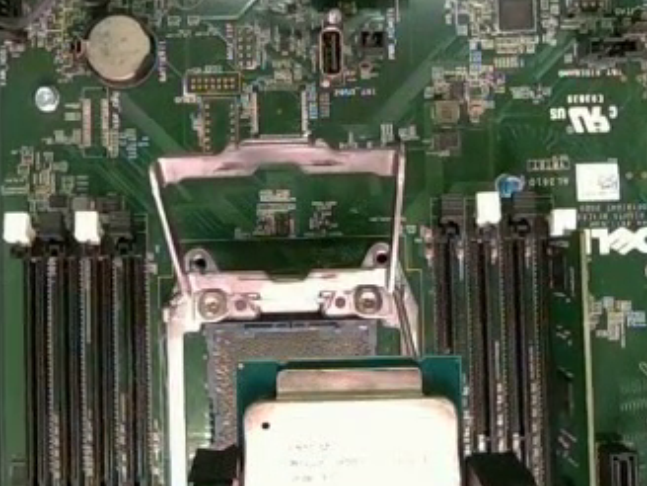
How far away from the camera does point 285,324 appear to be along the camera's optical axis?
0.768 feet

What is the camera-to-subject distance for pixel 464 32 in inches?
9.33

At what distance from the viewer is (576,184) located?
238mm

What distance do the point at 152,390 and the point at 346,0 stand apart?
5.22 inches

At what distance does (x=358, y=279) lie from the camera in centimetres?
23.2

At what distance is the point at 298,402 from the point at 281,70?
119 mm

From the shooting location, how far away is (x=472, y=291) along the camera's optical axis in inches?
9.30

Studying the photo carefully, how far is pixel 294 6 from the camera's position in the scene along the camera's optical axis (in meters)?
0.24

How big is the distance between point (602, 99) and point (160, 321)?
0.15 m

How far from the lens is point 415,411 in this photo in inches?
5.90

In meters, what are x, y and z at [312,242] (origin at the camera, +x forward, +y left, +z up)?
(0.239, 0.003, 0.001)

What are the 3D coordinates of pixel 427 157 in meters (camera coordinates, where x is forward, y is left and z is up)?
(0.238, -0.031, 0.026)

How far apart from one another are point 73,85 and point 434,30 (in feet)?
0.37

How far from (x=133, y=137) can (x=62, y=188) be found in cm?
2.7

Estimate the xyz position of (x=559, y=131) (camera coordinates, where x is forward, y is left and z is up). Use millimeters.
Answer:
(238, -72, 34)

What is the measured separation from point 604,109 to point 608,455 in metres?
0.10

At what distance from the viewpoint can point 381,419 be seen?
0.15 m

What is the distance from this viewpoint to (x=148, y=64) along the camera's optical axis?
235 mm
